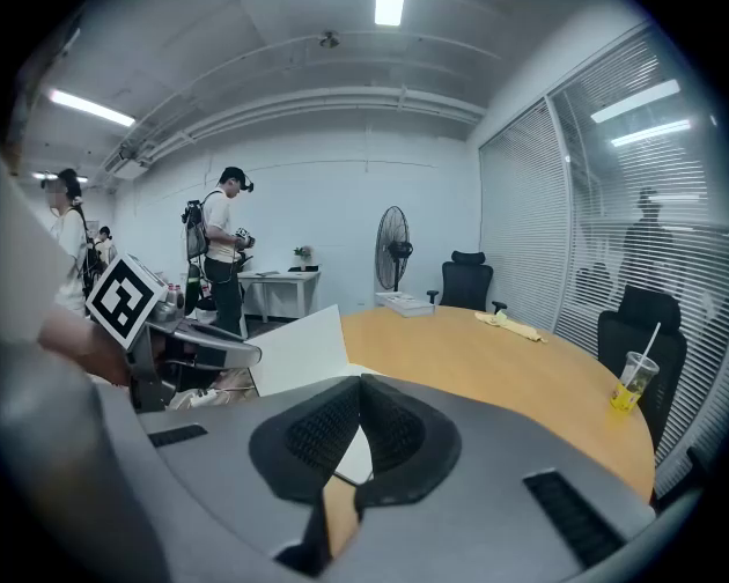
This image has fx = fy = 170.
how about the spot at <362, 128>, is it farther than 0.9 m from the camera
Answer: Yes
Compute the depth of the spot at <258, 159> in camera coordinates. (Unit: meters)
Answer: Approx. 1.82 m
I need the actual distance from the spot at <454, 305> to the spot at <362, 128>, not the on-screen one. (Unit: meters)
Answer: Approx. 2.41 m
